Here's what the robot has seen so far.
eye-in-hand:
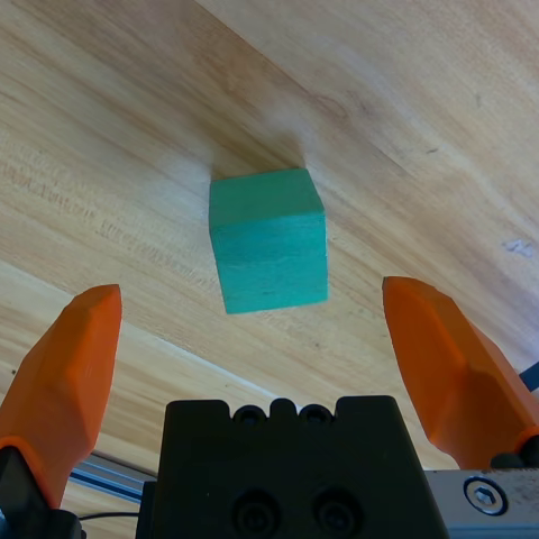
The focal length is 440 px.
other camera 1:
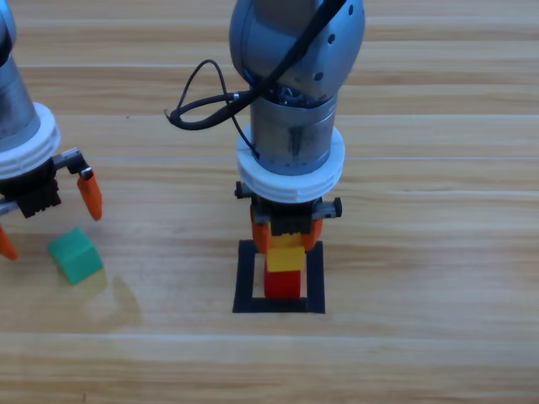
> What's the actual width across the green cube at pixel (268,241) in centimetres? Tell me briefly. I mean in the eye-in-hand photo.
Maybe 4.0 cm.
